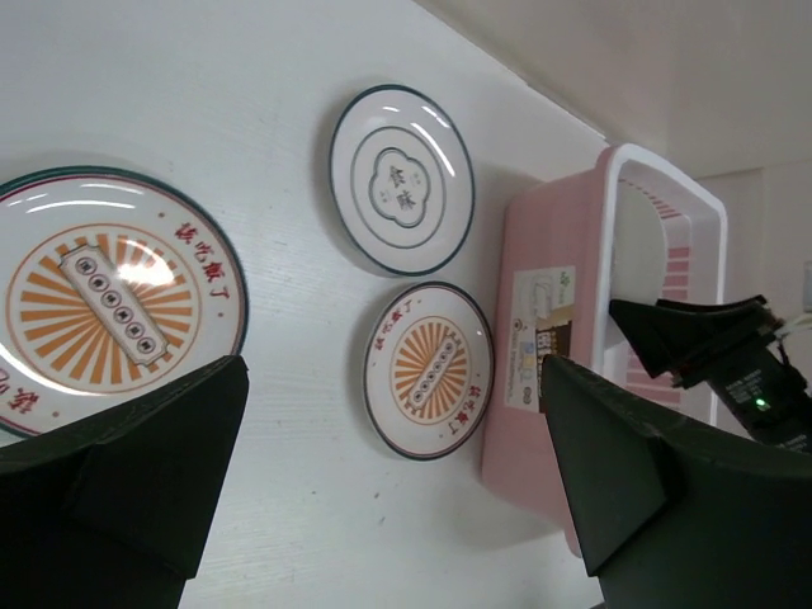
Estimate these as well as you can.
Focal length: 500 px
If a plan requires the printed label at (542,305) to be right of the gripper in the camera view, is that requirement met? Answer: yes
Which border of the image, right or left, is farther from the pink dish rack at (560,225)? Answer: left
